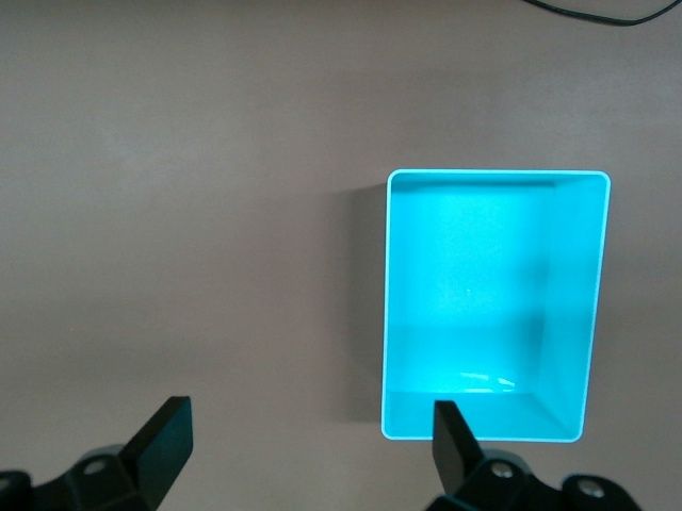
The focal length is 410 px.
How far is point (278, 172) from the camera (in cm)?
54.6
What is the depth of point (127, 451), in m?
0.114
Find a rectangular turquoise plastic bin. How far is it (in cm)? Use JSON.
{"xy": [493, 250], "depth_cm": 55.2}
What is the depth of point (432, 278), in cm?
56.1
